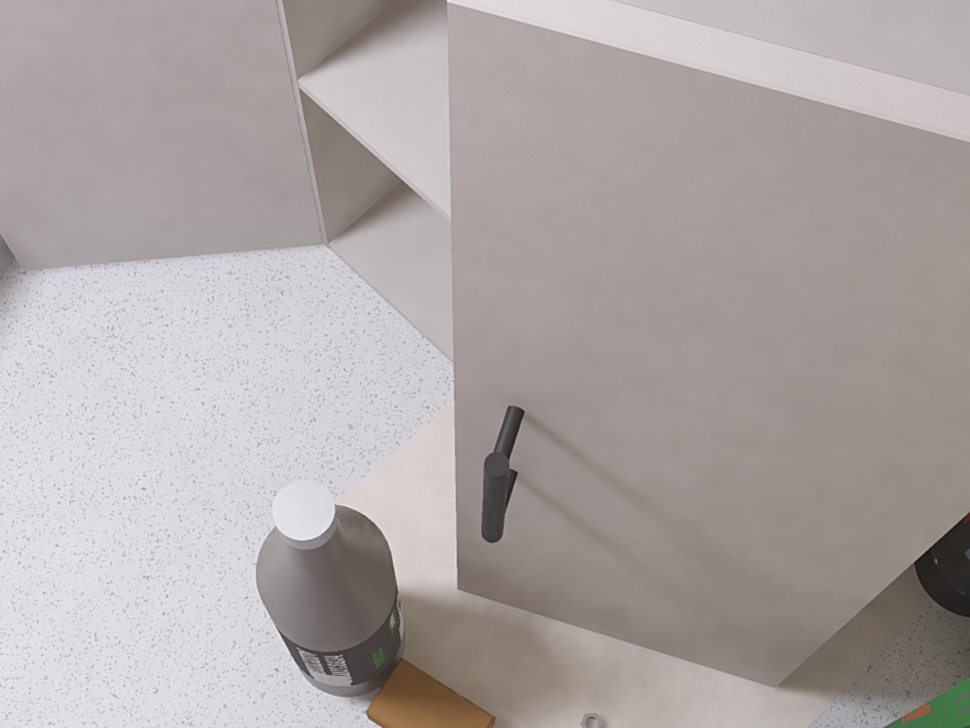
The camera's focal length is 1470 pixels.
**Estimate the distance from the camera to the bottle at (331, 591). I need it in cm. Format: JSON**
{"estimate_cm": 77.0}

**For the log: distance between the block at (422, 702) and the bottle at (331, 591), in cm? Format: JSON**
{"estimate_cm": 19.9}

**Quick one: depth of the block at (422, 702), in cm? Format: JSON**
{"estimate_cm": 93.8}

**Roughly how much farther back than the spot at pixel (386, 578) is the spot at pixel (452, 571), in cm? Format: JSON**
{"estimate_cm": 19.9}

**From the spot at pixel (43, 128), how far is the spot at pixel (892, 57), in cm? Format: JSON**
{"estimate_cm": 52.6}

